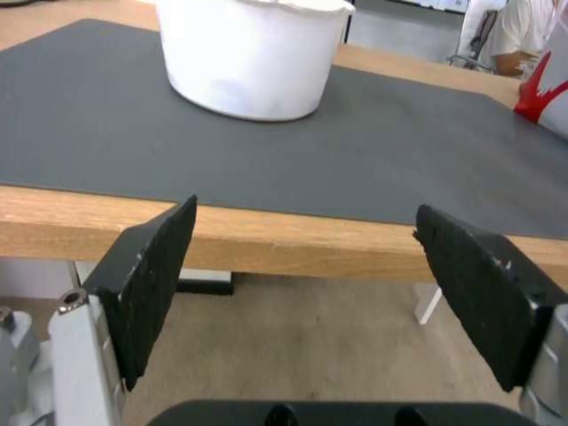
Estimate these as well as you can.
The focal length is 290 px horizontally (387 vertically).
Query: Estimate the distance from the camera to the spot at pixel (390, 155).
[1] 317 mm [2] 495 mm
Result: [1] 317 mm
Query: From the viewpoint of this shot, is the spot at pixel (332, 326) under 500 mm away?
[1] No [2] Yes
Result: [1] No
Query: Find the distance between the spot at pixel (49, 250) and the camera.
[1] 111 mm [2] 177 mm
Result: [2] 177 mm
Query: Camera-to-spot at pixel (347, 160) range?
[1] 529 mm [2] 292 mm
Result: [2] 292 mm
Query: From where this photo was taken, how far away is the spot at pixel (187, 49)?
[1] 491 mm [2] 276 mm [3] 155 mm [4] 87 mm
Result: [2] 276 mm
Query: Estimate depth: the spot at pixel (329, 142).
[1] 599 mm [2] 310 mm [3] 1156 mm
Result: [2] 310 mm
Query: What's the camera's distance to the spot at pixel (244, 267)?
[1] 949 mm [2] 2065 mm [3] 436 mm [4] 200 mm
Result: [4] 200 mm
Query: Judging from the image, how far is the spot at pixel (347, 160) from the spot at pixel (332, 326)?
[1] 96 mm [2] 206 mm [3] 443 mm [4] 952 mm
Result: [4] 952 mm
